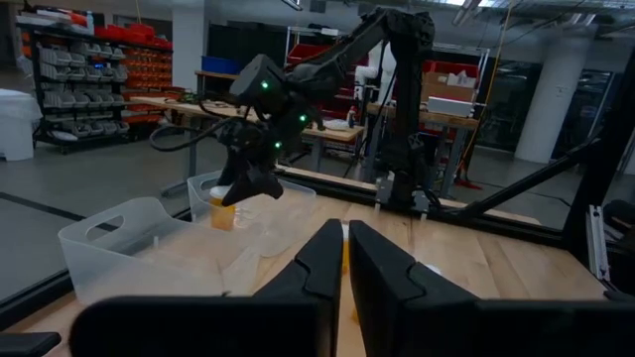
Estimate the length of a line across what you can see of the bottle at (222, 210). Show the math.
Actual size ≈ 7.1 cm
Edges: (222, 186), (222, 229)
Size in the image = 229 − 186 = 43 px
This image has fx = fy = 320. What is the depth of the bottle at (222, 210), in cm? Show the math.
Distance from the camera = focal length × actual size / size in the image = 320 × 7.1 / 43 = 52.8 cm
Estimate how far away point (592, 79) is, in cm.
452.6
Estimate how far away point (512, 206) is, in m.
3.351
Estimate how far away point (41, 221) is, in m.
2.057
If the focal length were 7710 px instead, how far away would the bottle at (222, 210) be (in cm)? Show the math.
Distance from the camera = focal length × actual size / size in the image = 7710 × 7.1 / 43 = 1273.0 cm
